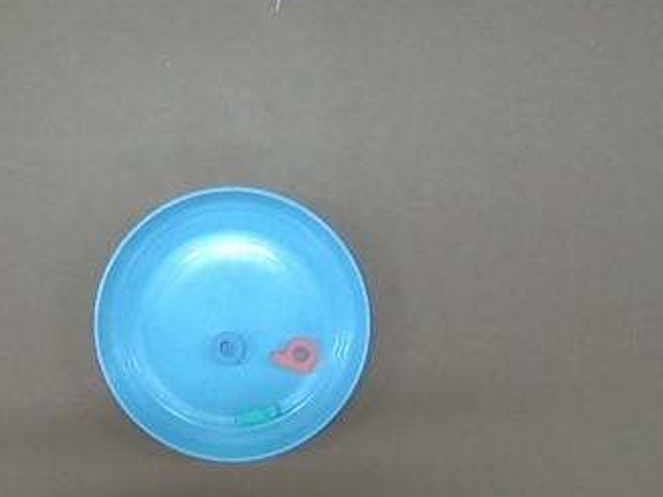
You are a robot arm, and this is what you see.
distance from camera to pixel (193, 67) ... 57.3 centimetres
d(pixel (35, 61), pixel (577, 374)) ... 46.4 centimetres
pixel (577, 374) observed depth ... 61.1 centimetres
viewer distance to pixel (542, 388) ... 60.7 centimetres
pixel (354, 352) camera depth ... 57.0 centimetres
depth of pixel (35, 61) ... 55.9 centimetres
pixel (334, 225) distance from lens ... 58.7 centimetres
